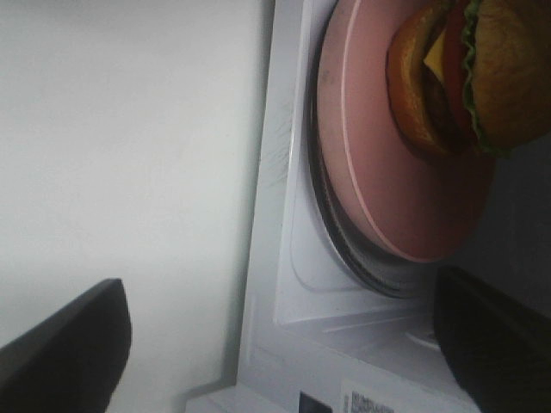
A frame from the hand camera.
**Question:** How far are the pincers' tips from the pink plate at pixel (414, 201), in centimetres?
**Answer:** 22.7 cm

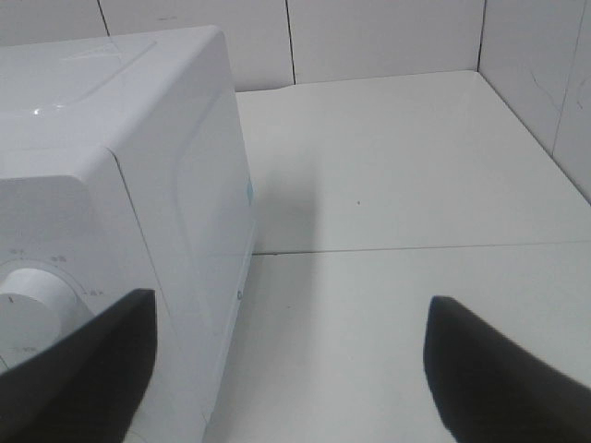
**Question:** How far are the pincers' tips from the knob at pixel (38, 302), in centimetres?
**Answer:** 15.9 cm

